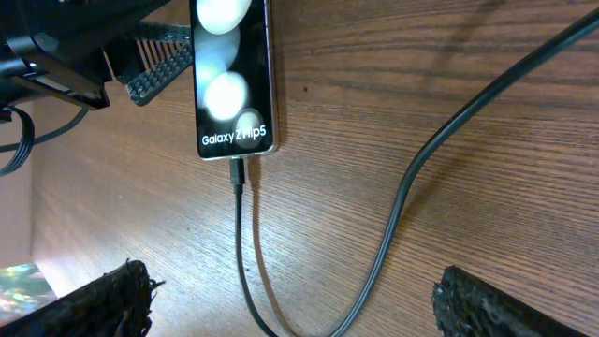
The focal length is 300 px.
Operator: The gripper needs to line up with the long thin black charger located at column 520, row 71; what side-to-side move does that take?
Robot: right 8.7 centimeters
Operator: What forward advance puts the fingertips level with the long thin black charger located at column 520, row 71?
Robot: about 5.1 centimeters
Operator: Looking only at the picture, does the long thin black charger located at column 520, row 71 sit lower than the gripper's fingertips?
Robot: no
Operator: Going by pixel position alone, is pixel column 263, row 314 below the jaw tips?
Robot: yes
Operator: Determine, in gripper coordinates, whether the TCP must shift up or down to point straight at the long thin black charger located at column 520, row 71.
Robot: up
